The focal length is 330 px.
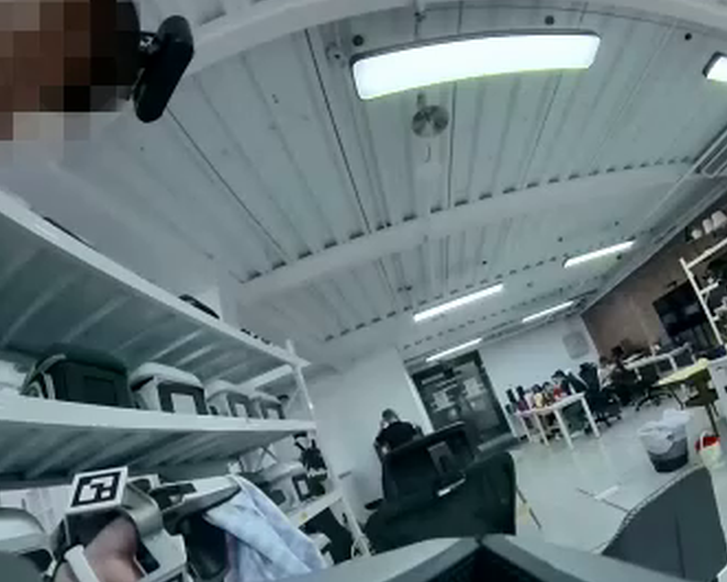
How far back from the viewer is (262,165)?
2.23 metres

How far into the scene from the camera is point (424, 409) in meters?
5.34

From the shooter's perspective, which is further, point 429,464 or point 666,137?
point 666,137

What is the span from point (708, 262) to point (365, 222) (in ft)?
15.88

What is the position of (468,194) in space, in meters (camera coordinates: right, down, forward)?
(0.925, -0.929, 3.037)

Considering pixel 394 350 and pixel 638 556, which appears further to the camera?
pixel 394 350

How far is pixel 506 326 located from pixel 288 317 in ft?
11.61

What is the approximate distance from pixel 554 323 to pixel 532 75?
460.0 cm

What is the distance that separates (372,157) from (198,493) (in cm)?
237.1

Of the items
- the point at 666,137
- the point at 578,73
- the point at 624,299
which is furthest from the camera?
the point at 624,299

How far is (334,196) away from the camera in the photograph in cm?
266.5

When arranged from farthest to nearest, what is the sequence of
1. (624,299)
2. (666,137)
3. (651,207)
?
(624,299) → (651,207) → (666,137)

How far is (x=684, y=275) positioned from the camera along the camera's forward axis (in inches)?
144.10

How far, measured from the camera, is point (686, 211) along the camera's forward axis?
12.213 ft

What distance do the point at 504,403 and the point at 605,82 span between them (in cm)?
468.5

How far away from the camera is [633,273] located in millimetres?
4570

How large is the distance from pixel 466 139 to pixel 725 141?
3213 mm

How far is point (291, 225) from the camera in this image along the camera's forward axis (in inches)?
110.93

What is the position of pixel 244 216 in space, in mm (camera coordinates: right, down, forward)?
(-862, -547, 2564)

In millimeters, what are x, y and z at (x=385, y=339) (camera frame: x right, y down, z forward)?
(339, 775, 5483)

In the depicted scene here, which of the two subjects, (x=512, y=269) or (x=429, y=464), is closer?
(x=429, y=464)

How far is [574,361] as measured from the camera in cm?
503.9

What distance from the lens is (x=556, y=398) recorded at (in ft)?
14.72
